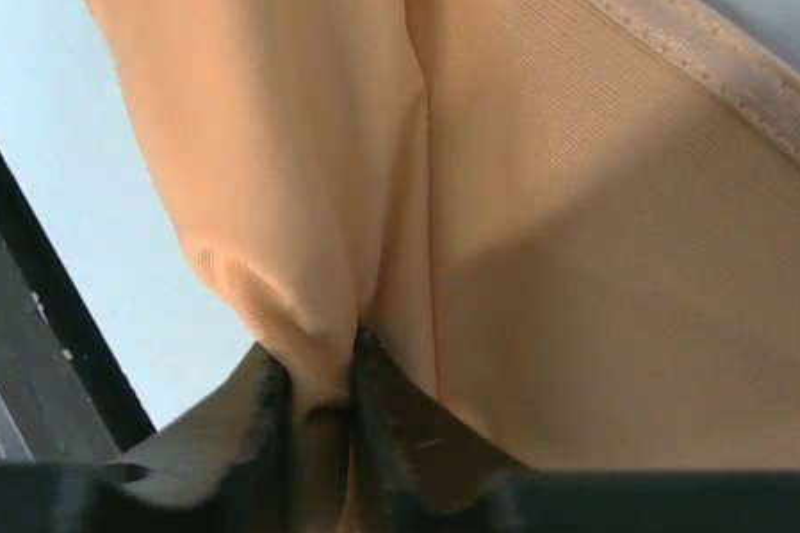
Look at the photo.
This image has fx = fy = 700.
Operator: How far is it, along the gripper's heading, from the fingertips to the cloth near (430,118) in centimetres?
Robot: 1.9 centimetres
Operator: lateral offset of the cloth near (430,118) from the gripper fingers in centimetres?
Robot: 2.0 centimetres right
